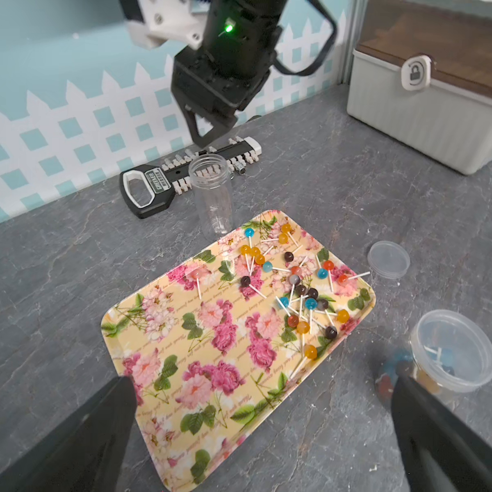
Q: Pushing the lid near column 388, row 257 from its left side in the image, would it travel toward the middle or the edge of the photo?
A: the edge
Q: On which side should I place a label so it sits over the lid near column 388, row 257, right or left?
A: right
